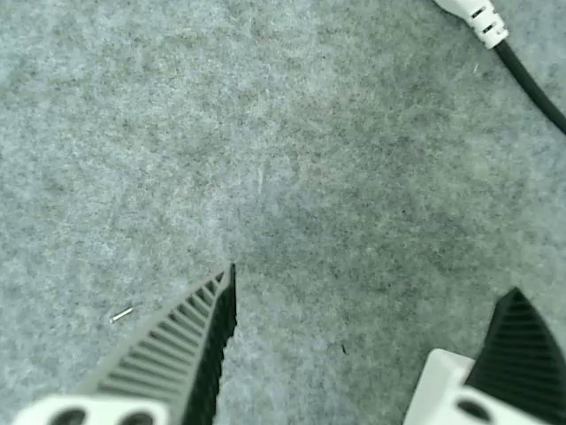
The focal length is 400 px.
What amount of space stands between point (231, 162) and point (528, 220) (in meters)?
0.107

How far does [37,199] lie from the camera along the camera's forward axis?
0.137 m

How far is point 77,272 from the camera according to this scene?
14.1cm

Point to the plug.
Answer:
[473, 13]

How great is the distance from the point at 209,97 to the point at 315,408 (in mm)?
119

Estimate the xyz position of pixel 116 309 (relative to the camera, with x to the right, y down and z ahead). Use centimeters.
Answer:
(-5.7, 3.6, 14.5)

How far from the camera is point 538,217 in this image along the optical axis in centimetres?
14.3

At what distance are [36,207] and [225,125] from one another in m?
0.070

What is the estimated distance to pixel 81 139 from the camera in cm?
13.6

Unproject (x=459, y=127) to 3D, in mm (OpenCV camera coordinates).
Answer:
(65, -29, 141)

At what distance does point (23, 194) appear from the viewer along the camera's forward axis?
0.137m

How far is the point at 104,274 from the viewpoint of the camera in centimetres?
14.1

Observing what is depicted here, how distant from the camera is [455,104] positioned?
0.462 ft

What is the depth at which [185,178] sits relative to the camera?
0.455 feet

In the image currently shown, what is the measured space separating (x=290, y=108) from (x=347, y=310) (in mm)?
74
